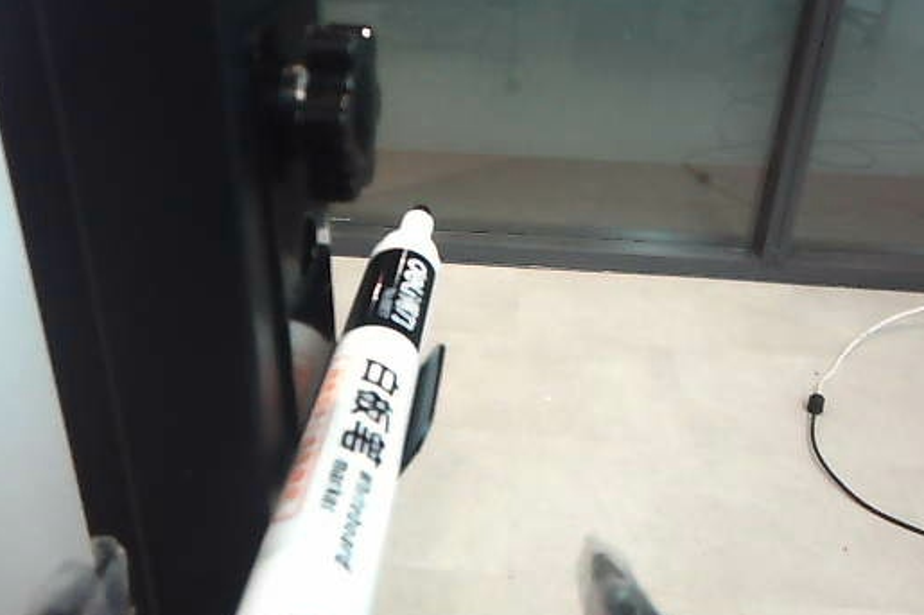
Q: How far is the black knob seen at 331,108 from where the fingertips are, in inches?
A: 2.1
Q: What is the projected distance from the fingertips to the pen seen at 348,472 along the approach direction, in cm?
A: 1.2
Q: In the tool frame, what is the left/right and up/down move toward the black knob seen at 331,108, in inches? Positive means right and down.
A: (-0.1, -1.9)
